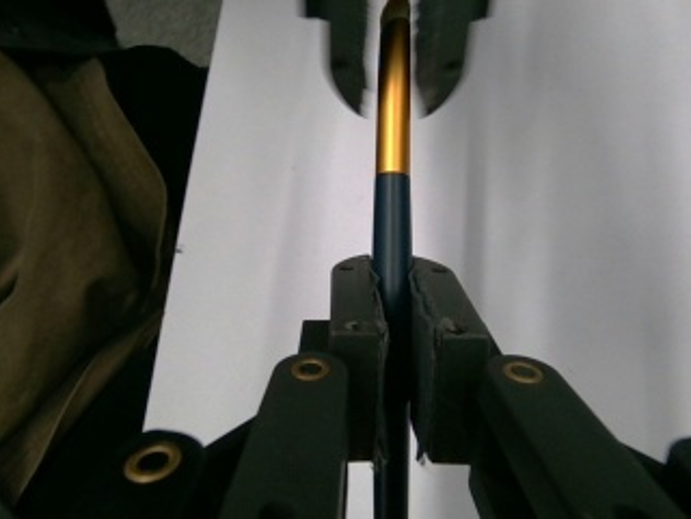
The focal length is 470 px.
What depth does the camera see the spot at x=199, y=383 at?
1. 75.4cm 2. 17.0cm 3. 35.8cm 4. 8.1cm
2
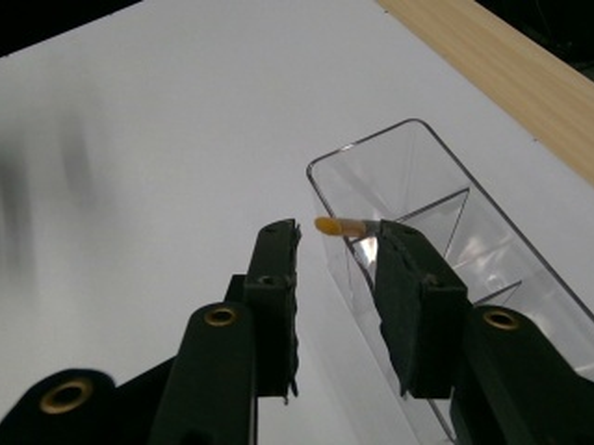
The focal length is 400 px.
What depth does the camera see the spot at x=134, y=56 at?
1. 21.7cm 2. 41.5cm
2
